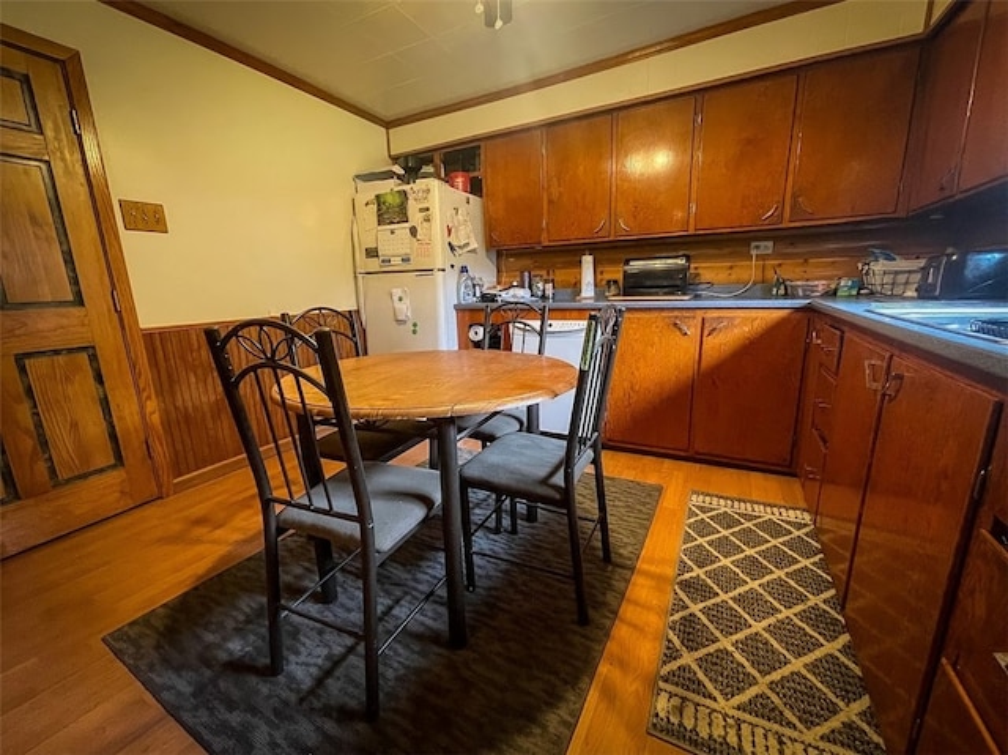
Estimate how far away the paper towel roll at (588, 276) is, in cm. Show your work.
Endpoints: (588, 253), (587, 299)
Real span: about 33.1 cm
Span in the image = sqrt((588 - 587)^2 + (299 - 253)^2) = 46 px
Focal length: about 430 px
Distance from the camera = focal length * real span / span in the image = 430 * 33.1 / 46 = 309.4 cm
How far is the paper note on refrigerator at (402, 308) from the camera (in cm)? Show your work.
Endpoints: (398, 287), (403, 324)
Real span: about 25.8 cm
Span in the image = sqrt((403 - 398)^2 + (324 - 287)^2) = 37 px
Distance from the camera = focal length * real span / span in the image = 430 * 25.8 / 37 = 299.8 cm
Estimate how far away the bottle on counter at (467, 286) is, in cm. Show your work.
Endpoints: (466, 265), (466, 303)
Real span: about 27.2 cm
Span in the image = 303 - 265 = 38 px
Distance from the camera = focal length * real span / span in the image = 430 * 27.2 / 38 = 307.8 cm
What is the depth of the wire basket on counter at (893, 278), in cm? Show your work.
Endpoints: (861, 275), (923, 275)
Real span: about 31.0 cm
Span in the image = 923 - 861 = 62 px
Distance from the camera = focal length * real span / span in the image = 430 * 31.0 / 62 = 215.0 cm
